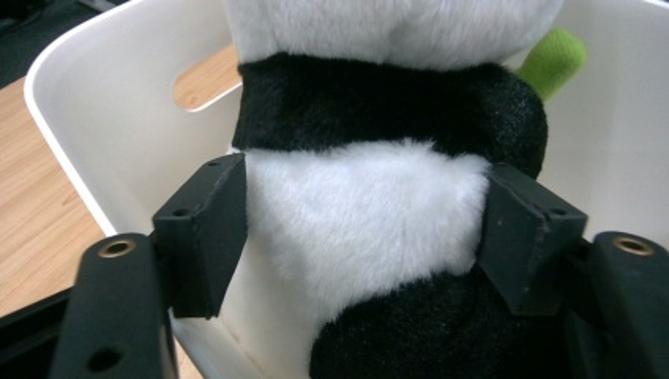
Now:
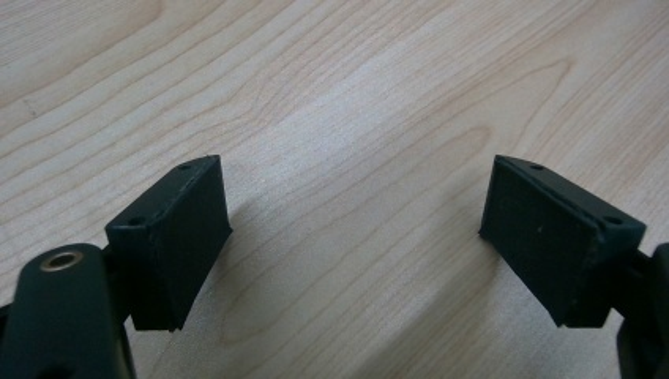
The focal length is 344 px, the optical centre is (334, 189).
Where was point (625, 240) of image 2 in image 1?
on the gripper
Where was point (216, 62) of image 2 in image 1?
out of view
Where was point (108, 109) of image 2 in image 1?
out of view
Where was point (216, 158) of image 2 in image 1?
on the gripper
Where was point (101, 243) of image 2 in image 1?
on the gripper
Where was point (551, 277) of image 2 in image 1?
on the gripper
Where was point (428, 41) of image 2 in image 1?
out of view
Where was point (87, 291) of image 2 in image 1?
on the gripper
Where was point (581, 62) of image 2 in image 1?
out of view
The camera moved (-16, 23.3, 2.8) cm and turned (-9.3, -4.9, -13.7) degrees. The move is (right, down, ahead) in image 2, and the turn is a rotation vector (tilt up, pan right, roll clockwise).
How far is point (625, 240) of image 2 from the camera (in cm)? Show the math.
Same point in image 1: it moves with the camera, so can't triangulate
Depth by eye ≈ 5.8 cm
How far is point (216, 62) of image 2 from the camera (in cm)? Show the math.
Same point in image 1: out of view, so can't triangulate
Depth by eye ≈ 12.8 cm
